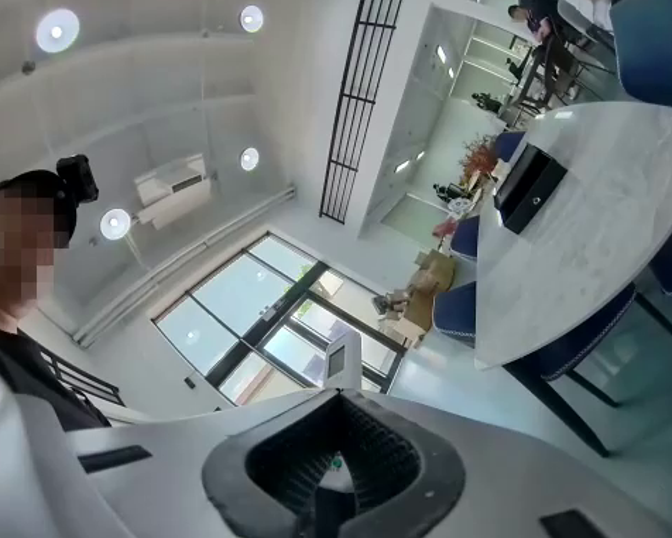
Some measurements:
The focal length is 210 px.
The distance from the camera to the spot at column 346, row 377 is 0.172 metres.
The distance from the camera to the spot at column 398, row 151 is 4.465 metres.
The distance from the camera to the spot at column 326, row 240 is 5.049 metres.
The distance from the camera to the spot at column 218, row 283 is 4.053 metres.
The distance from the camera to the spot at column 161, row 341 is 2.898 metres.
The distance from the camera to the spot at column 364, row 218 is 5.265 metres.
